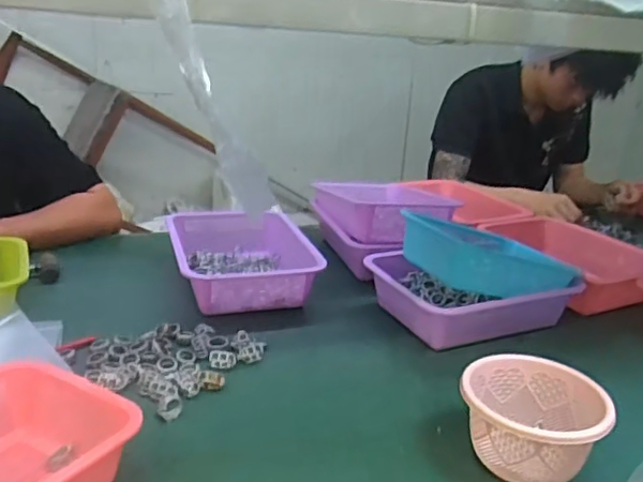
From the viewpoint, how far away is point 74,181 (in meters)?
1.208

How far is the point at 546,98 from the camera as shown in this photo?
1434 mm

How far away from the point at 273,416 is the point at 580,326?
1.862 feet

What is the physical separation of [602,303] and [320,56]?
140.2cm

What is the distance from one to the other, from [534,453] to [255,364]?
364mm

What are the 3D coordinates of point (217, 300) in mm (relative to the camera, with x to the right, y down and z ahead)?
(-153, 87, 899)

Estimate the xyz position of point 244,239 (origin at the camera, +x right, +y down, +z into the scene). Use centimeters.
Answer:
(-14.3, -0.3, 114.5)

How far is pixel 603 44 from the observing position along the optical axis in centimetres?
63.2

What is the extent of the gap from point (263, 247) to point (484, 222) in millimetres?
507

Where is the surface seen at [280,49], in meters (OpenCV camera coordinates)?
(-0.136, -0.632, 2.029)

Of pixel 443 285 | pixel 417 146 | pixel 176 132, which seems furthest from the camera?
pixel 417 146

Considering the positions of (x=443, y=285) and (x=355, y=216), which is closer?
(x=443, y=285)

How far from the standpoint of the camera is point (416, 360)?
0.825 metres

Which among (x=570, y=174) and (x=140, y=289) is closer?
(x=140, y=289)

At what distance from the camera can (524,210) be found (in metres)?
1.292

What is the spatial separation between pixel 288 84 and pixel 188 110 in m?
0.358

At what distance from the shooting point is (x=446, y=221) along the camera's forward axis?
1062 millimetres

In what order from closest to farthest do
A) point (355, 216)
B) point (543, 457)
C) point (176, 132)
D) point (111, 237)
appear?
point (543, 457) → point (355, 216) → point (111, 237) → point (176, 132)

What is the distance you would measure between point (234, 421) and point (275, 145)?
1.579 metres

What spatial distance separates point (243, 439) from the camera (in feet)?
2.171

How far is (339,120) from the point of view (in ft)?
7.212

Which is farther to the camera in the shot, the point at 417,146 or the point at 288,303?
the point at 417,146

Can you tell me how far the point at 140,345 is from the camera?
0.802 m
